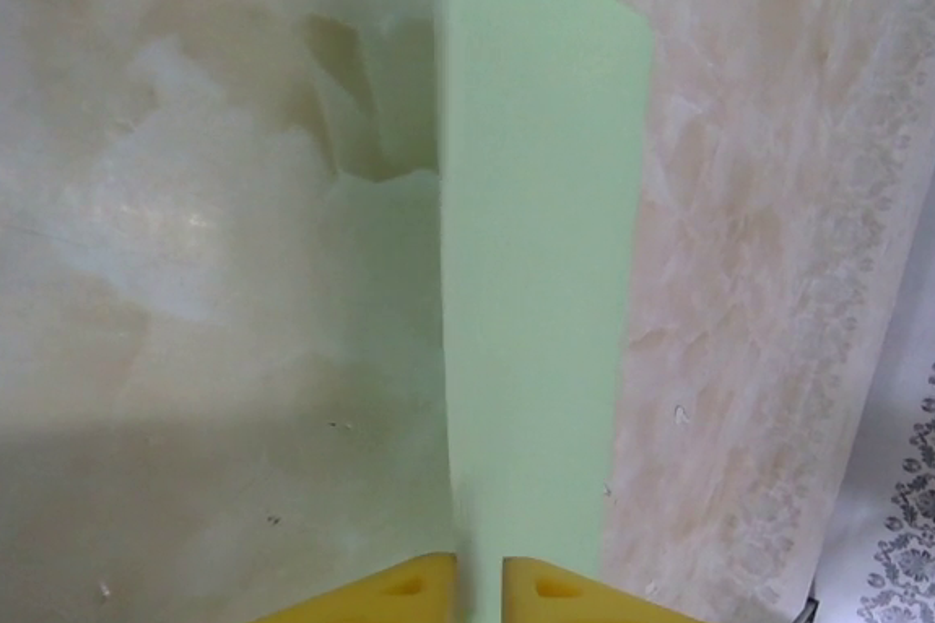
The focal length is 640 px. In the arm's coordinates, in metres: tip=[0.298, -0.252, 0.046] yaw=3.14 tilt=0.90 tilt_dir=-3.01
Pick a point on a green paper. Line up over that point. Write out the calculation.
Green paper: pixel (545, 59)
Where the gripper would land: (340, 508)
Offset right in the picture ≈ 0.053 m
Offset up in the picture ≈ 0.076 m
Picture right, in the arm's axes = (cos(yaw), sin(yaw)) = (cos(3.14), sin(3.14)) = (-1.000, 0.002)
Picture up, in the arm's axes = (-sin(yaw), cos(yaw)) = (-0.002, -1.000)
Move = offset right · picture right + offset up · picture up = 0.053 · (-1.000, 0.002) + 0.076 · (-0.002, -1.000) = (-0.053, -0.076) m
Goal = tip + move = (0.298, -0.252) + (-0.053, -0.076) = (0.245, -0.328) m
Distance to move = √((-0.053)² + (-0.076)²) = 0.093 m
Lined up before the move (within 0.02 m)? 0.093 ≥ 0.02, so no
